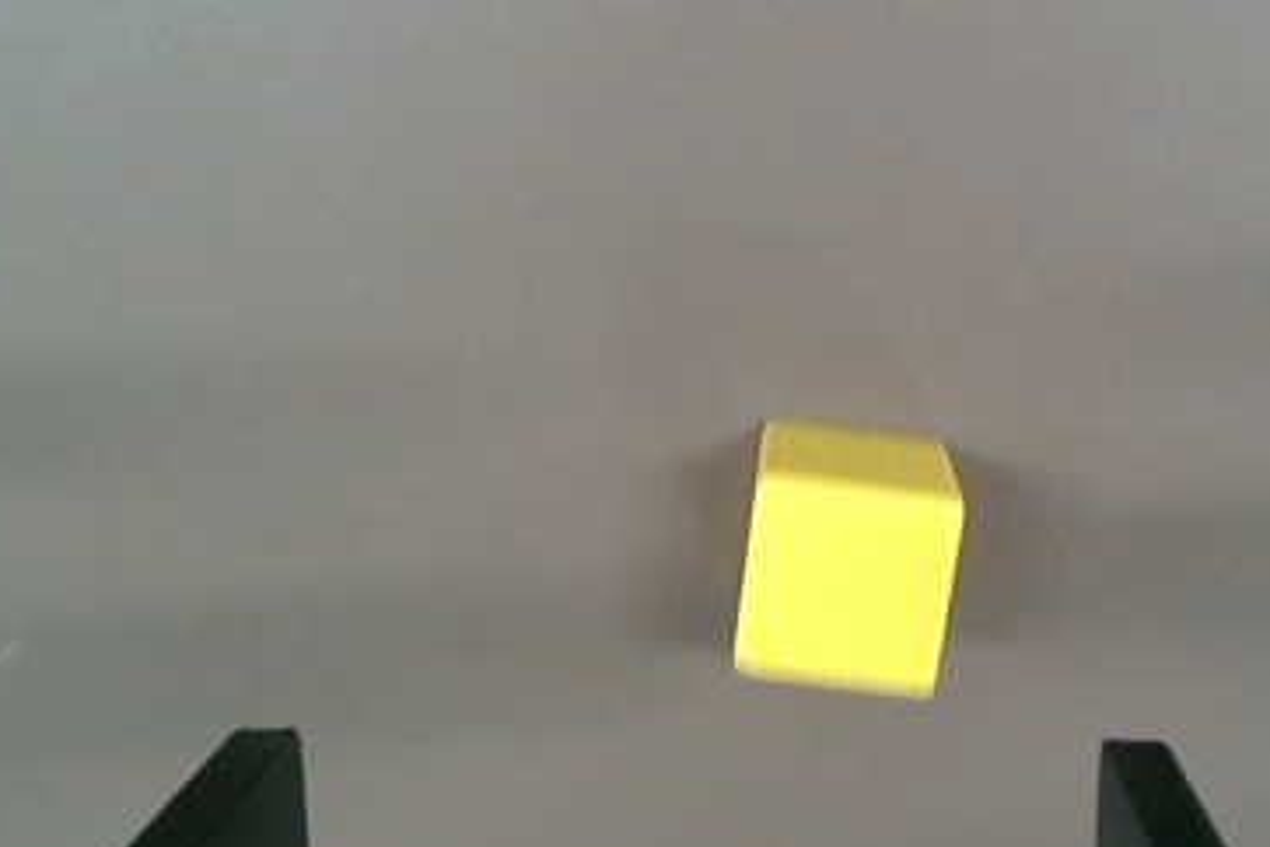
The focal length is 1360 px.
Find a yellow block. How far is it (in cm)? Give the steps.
Pixel: (858, 512)
Edge pixels: (834, 688), (868, 431)
Span in pixels = √((868 − 834)² + (688 − 431)²) = 259 px
True span ≈ 6.5 cm
Distance from the camera = focal length × true span / span in pixels = 1360 × 6.5 / 259 = 34.1 cm
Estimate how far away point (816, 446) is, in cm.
34.6
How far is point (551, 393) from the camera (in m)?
0.362
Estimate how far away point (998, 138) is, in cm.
34.9
